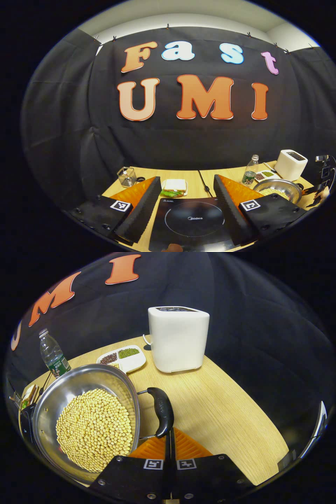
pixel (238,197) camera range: 2.7 inches
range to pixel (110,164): 29.4 inches
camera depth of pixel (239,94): 22.0 inches
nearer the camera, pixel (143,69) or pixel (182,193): Pixel (182,193)
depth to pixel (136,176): 21.4 inches
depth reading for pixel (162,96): 25.1 inches
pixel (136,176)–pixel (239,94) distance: 31.9 inches
